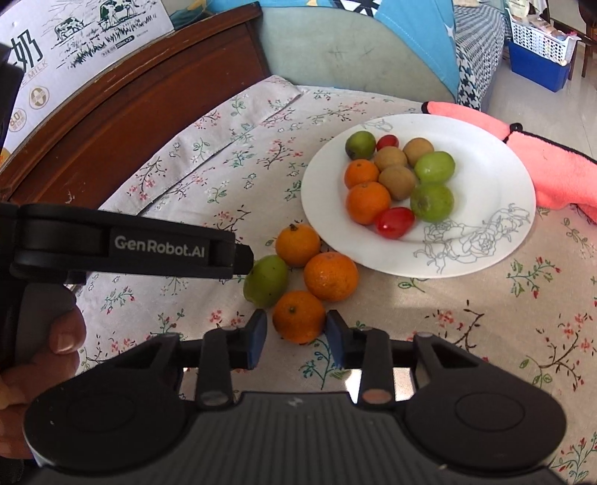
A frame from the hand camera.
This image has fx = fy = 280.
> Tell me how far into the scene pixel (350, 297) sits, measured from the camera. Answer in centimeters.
approximately 17.8 cm
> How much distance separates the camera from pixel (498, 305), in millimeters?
approximately 144 mm
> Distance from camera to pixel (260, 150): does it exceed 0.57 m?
nope
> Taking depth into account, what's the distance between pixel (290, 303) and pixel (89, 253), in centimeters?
approximately 11.1 cm
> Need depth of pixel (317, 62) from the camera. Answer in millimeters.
approximately 369 mm
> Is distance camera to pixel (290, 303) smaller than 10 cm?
nope
